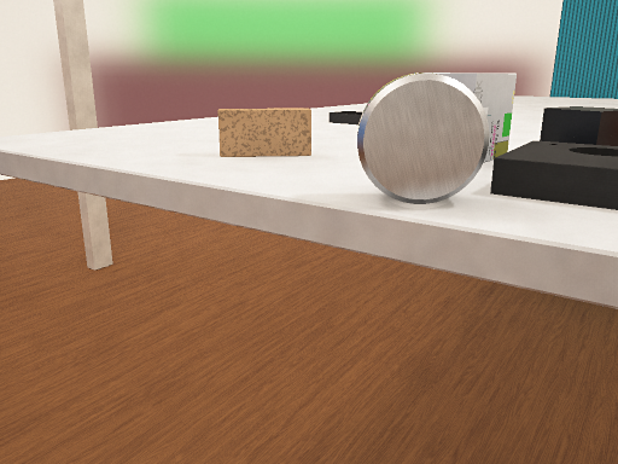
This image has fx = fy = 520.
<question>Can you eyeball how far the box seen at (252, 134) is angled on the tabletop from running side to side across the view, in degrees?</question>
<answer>Roughly 7 deg</answer>
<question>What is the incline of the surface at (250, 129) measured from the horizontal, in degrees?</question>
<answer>Roughly 90 deg</answer>
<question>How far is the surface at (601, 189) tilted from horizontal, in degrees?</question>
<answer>Roughly 90 deg</answer>
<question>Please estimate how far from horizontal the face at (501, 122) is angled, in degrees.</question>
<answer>Roughly 90 deg</answer>
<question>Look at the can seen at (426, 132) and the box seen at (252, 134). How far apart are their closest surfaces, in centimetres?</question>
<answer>Roughly 18cm</answer>
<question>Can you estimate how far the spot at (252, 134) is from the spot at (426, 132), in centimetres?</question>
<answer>Roughly 25cm</answer>
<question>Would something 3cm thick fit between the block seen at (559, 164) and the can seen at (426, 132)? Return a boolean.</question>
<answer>False</answer>
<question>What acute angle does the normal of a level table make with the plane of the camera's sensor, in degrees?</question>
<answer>Roughly 17 deg</answer>
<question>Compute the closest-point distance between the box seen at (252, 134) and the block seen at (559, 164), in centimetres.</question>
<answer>Roughly 21cm</answer>
